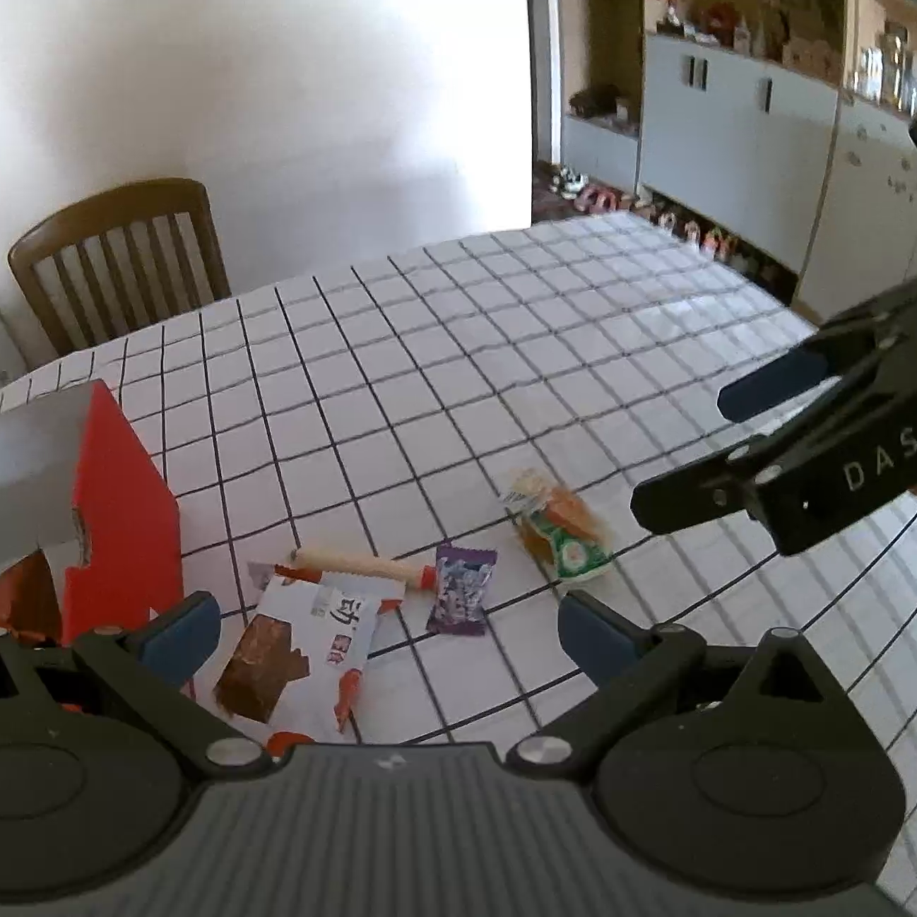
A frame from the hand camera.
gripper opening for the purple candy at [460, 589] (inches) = 0.9
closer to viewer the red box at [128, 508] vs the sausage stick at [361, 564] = red box
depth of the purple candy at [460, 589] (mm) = 241
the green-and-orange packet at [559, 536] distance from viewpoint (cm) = 23.3
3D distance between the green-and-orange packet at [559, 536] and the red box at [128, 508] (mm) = 200
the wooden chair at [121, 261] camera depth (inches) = 35.4
